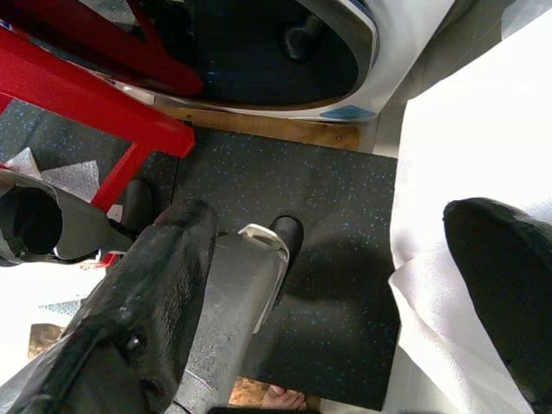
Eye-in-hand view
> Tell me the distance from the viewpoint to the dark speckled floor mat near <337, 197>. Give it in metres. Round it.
Roughly 0.65 m
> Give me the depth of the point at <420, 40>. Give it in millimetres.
Roughly 337 mm
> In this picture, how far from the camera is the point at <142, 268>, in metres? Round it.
Roughly 0.06 m
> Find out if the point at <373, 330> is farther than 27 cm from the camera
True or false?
True
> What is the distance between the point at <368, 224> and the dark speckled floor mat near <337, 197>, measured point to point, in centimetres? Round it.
Roughly 7 cm
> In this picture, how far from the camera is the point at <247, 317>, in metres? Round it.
Roughly 0.18 m
